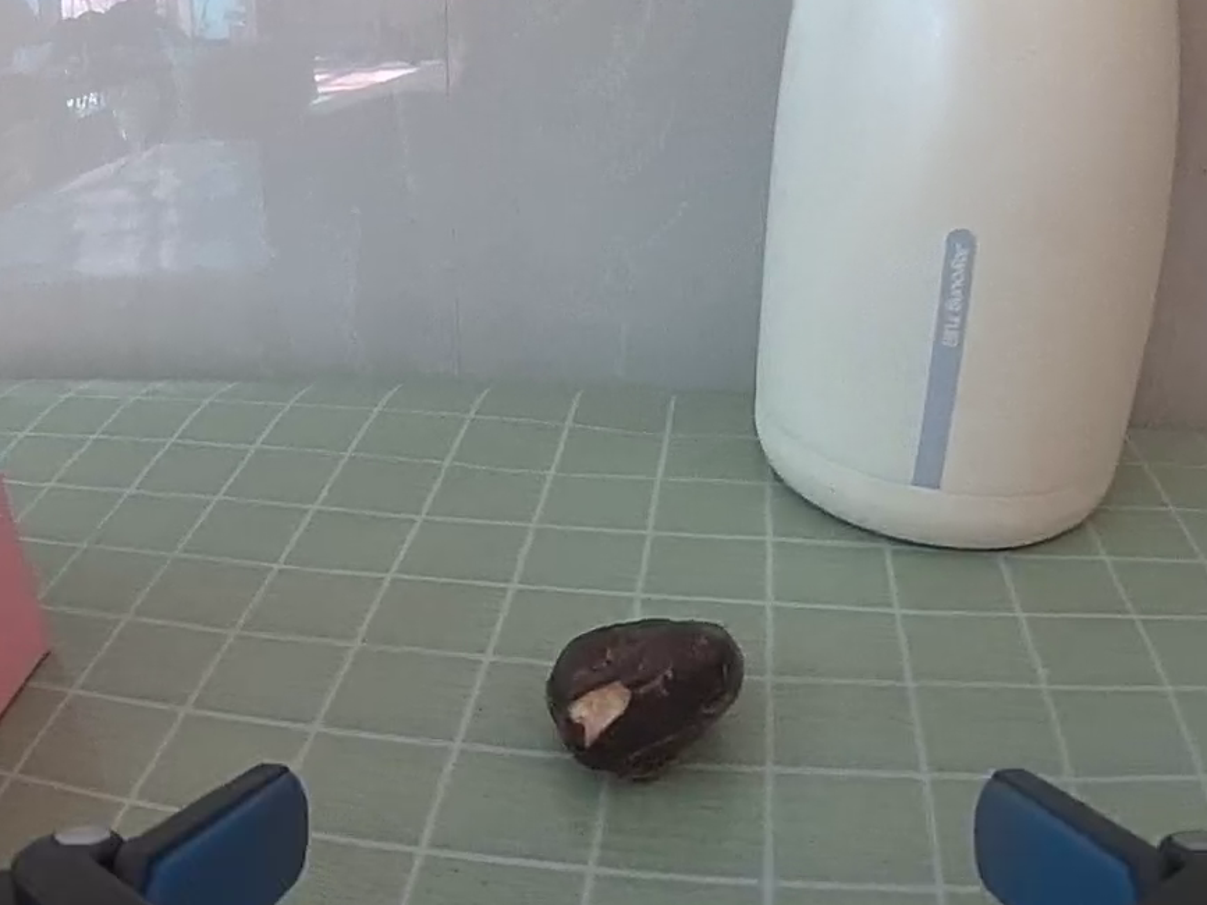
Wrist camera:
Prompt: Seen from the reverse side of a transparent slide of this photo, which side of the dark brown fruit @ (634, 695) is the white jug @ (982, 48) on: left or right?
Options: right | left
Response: left

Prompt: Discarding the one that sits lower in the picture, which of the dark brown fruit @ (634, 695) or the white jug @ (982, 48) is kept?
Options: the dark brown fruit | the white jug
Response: the white jug

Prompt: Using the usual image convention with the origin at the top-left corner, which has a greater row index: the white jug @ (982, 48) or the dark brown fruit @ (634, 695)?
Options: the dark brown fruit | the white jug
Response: the dark brown fruit

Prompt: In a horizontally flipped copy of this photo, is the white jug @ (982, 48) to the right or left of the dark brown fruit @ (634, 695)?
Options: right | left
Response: left

